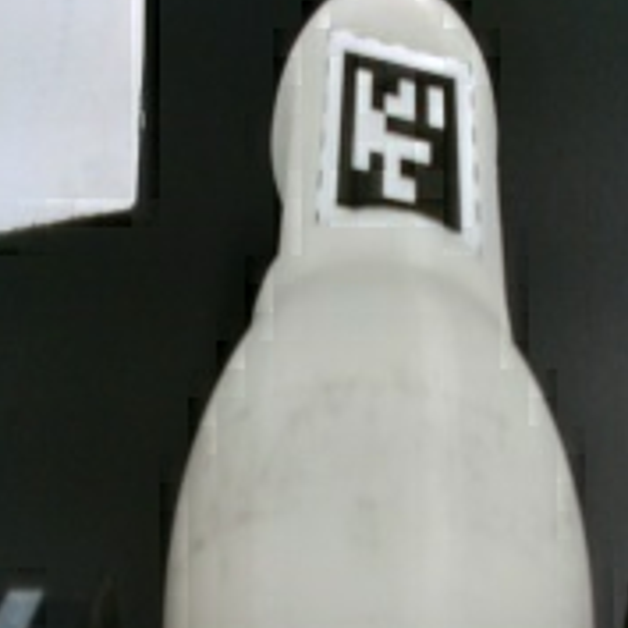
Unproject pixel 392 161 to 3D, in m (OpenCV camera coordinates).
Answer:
(0.013, -0.014, 0.090)

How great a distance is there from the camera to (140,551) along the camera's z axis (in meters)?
0.121

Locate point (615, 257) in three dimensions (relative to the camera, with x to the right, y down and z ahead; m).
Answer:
(0.070, -0.007, 0.129)

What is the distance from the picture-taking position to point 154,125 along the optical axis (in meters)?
0.152

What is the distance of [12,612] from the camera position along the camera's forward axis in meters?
0.074

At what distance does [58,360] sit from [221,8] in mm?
69

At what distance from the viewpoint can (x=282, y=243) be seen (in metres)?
0.092

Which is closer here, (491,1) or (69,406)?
(69,406)

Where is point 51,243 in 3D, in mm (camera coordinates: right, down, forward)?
(-66, -10, 145)

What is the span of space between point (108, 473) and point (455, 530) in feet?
0.301

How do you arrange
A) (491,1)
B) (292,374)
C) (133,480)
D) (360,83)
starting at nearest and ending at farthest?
(292,374), (360,83), (133,480), (491,1)

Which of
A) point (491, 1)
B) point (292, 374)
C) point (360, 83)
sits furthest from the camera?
point (491, 1)

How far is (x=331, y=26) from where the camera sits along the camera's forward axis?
0.327 ft

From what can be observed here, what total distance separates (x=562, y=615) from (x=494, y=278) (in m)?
0.034

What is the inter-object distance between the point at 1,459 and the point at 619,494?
135 mm

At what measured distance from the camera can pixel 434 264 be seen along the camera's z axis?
0.078m

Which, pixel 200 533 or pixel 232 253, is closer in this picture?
pixel 200 533

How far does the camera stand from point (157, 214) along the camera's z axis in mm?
144

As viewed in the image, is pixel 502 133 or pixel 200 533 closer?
pixel 200 533

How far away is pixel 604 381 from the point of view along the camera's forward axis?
121mm

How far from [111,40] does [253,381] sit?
0.114m

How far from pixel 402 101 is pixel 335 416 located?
0.143 feet

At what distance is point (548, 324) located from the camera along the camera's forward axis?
0.126 meters
